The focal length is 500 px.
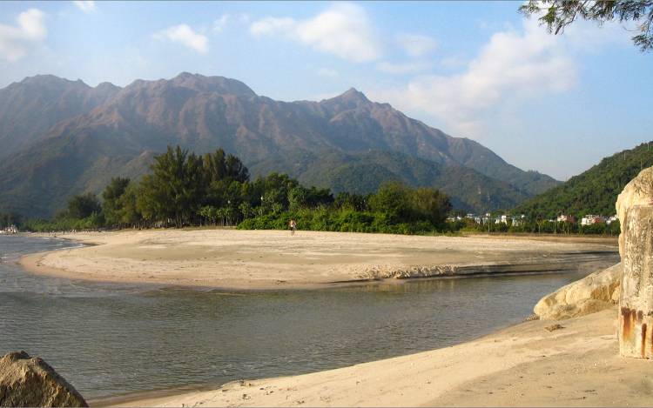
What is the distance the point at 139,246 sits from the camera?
36125 mm

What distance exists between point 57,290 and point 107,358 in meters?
11.2

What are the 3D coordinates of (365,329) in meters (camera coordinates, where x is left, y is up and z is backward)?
(-1.01, -3.27, -13.12)

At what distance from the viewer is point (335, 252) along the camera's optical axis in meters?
29.2

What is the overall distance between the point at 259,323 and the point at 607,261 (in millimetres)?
26531

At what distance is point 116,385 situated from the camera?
8.88m

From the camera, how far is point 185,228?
67562 mm

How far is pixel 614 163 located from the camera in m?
74.8

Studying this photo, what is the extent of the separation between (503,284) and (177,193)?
60173 millimetres

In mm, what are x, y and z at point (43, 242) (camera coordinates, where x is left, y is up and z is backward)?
(37507, -5086, -66750)

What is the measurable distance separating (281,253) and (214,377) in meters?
19.3

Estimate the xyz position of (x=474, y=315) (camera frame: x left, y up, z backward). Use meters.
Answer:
(-4.41, -3.33, -15.02)

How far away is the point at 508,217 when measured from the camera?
75312 millimetres

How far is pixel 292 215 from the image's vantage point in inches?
2158

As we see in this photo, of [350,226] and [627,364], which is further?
[350,226]

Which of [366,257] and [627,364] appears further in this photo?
[366,257]

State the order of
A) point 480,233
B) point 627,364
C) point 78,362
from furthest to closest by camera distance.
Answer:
point 480,233, point 78,362, point 627,364

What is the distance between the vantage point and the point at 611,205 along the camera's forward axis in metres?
64.1

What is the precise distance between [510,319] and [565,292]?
268 centimetres

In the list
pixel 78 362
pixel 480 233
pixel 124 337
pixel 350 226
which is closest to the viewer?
pixel 78 362

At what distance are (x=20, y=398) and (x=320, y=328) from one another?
7731 millimetres

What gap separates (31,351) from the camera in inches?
430

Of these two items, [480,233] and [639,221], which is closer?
[639,221]
